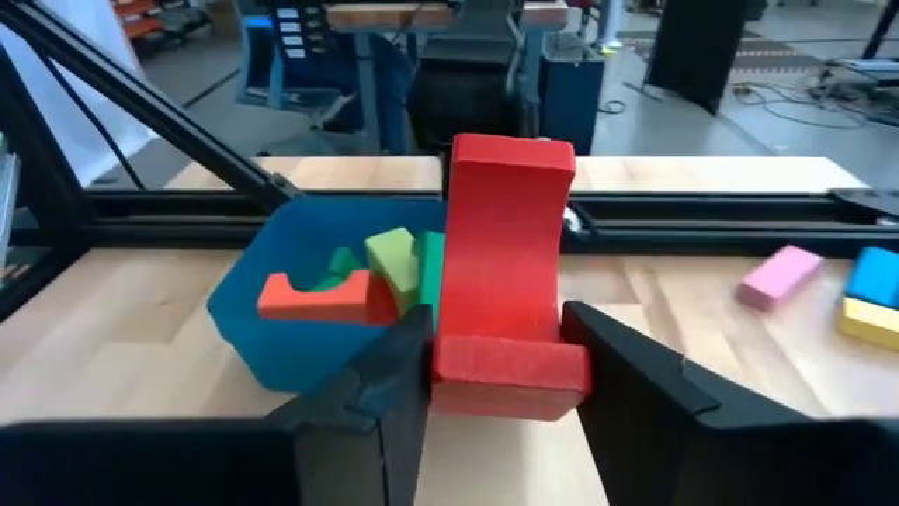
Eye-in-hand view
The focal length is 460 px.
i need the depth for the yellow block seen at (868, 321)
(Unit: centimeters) 29.2 cm
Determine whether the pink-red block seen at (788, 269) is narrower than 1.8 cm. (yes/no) No
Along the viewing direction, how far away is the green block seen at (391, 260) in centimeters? 27.7 cm
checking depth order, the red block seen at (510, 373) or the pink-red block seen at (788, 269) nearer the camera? The red block
